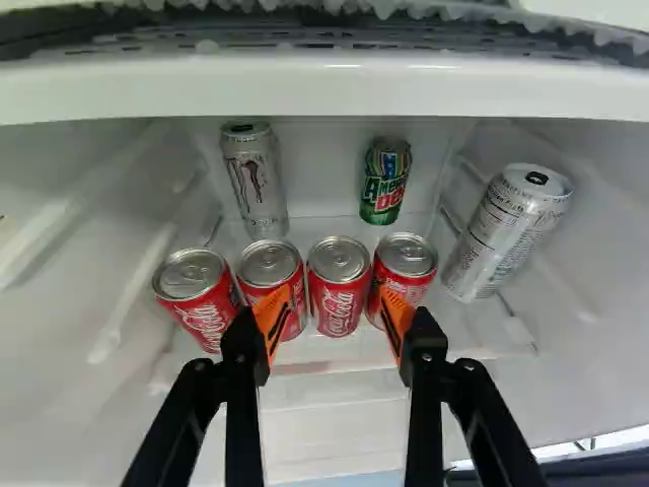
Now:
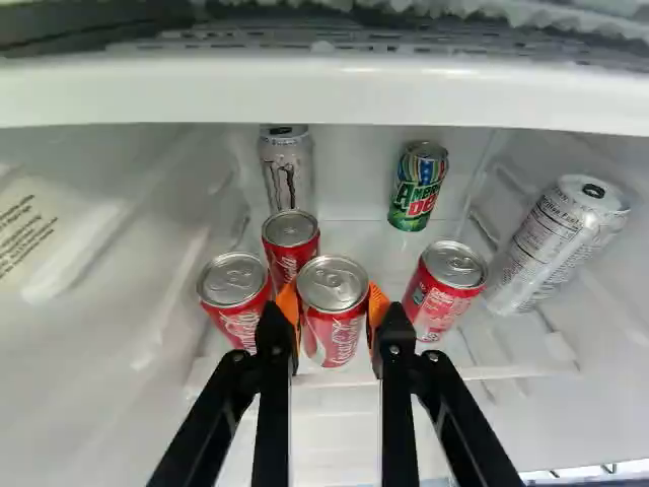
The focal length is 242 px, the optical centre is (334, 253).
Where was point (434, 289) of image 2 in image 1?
[388, 279]
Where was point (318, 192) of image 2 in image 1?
[290, 189]
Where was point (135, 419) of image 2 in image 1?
[95, 411]
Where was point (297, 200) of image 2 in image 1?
[264, 197]
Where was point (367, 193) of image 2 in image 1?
[338, 188]
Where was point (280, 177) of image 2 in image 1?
[244, 174]
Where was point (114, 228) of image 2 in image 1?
[63, 226]
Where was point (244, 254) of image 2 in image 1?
[203, 249]
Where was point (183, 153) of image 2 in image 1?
[141, 152]
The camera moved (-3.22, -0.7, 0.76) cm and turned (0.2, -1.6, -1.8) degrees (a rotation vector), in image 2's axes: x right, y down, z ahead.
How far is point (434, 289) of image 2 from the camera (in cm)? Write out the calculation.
Same point in image 1: (388, 279)
Lens distortion: small
Corrected for the turn = (388, 279) rotated by (-0.2, 1.6, 1.8) degrees = (394, 282)
Disparity in x = 394 − 434 = -40 px
Pixels from centre = 394 − 334 = 60 px
Depth = (focal length × move right − pixels from centre × move ahead) ÷ disparity = (242 × (-3.22) − 60 × 0.76) ÷ (-40) = (-779.24 − 45.6) ÷ (-40) = -824.84 ÷ (-40) = 20.6 cm
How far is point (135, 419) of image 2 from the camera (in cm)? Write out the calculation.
Same point in image 1: (95, 411)
Lens distortion: too large to triangulate
Depth by eye ≈ 16.5 cm
